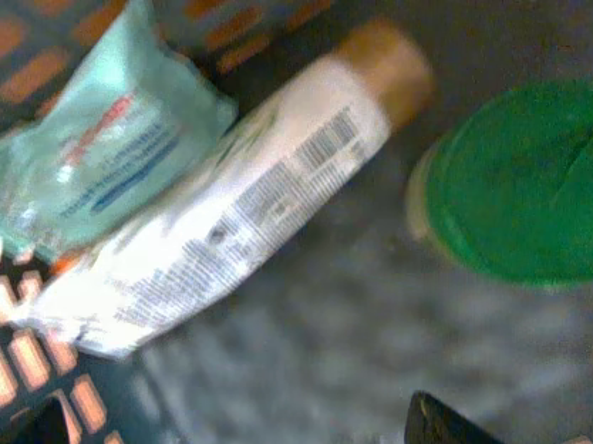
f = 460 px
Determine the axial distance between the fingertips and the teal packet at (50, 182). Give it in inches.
4.5 inches

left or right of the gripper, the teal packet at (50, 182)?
left

